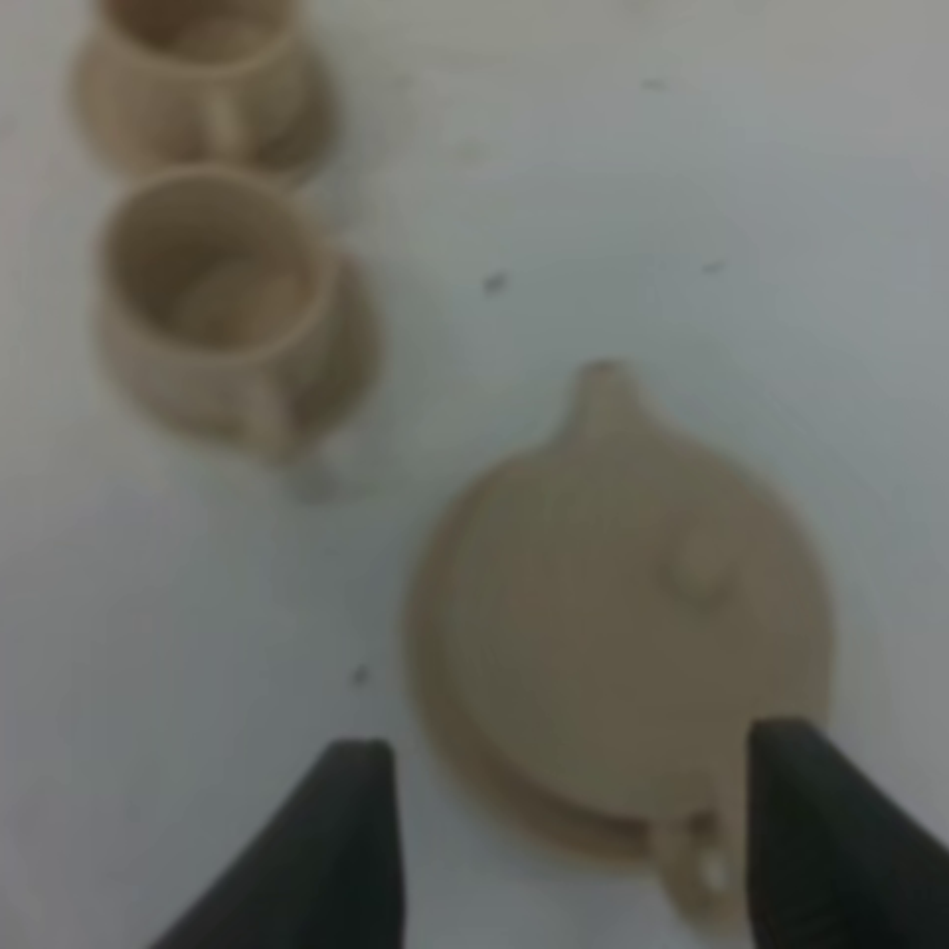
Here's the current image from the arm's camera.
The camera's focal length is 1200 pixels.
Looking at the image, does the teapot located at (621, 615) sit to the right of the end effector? Yes
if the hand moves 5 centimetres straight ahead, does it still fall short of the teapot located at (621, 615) Yes
